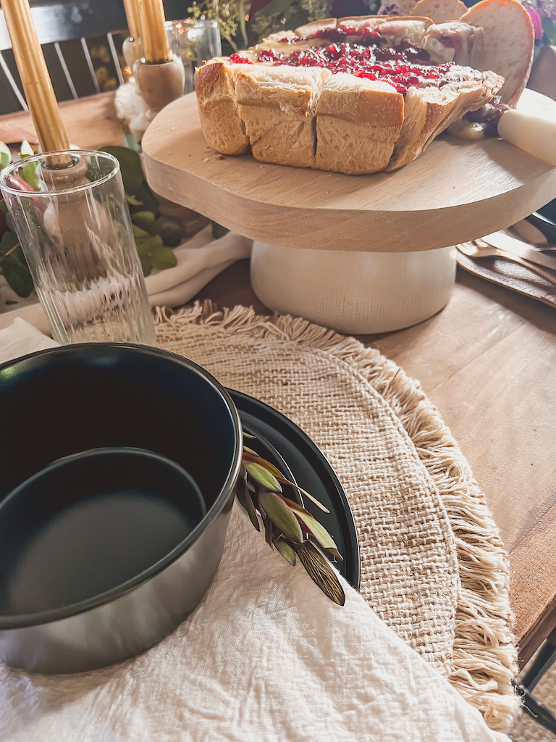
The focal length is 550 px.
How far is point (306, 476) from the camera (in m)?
0.339
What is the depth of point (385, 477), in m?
0.385
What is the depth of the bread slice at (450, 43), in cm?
61.7
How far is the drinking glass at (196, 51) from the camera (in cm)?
75.7
